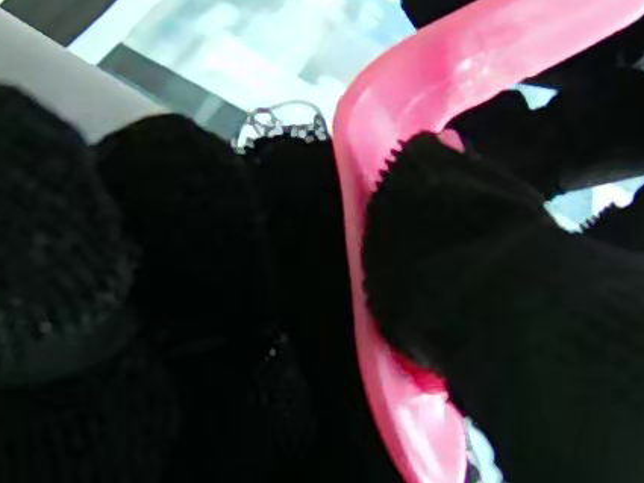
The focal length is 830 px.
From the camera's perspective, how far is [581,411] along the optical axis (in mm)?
70

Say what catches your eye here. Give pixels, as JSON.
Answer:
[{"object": "handle", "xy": [552, 0]}]

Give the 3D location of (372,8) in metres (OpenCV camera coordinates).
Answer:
(0.055, -0.254, 0.901)

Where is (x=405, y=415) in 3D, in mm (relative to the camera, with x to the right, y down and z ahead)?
(10, 21, 101)

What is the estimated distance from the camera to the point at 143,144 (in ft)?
0.304

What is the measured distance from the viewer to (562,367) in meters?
0.072

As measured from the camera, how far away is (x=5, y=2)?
2.144ft

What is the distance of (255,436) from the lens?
0.098 m

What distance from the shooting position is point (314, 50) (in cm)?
81.3

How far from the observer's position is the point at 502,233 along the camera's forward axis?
0.086 m

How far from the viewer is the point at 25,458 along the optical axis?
0.078m
